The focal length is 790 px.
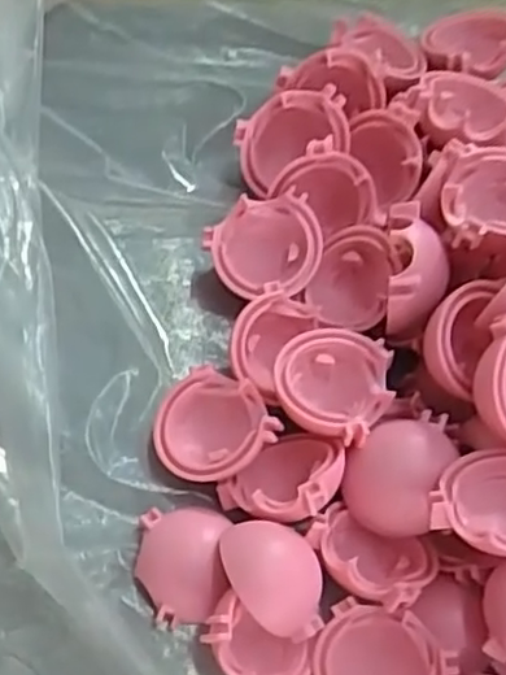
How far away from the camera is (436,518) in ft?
0.608

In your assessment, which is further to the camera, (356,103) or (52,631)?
(356,103)

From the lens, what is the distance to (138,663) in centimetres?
18.6

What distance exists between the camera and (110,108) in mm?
257

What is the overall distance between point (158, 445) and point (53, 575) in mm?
43

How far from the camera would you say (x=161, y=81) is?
26.5 cm

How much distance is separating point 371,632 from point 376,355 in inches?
2.77

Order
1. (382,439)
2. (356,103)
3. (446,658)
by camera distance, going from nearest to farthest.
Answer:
1. (446,658)
2. (382,439)
3. (356,103)

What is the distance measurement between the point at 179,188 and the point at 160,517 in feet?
0.341

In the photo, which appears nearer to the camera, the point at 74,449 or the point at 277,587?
the point at 277,587

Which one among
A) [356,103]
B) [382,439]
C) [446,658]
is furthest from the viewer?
[356,103]

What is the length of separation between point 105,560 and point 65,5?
0.563ft

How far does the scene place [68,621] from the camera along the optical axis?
0.613 ft

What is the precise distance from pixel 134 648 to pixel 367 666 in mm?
58

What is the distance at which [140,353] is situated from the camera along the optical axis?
0.721 ft

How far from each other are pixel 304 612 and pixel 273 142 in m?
0.136

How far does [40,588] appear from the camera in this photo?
0.188 metres

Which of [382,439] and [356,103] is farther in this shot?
[356,103]

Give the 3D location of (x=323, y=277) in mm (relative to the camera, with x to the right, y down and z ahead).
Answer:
(19, -15, 242)

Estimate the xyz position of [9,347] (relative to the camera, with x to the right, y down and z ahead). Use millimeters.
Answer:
(-56, 2, 183)

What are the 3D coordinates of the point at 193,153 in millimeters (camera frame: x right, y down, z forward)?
(-19, -53, 259)

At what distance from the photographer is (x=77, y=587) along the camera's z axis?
0.191 metres

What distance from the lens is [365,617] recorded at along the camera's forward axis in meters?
0.191
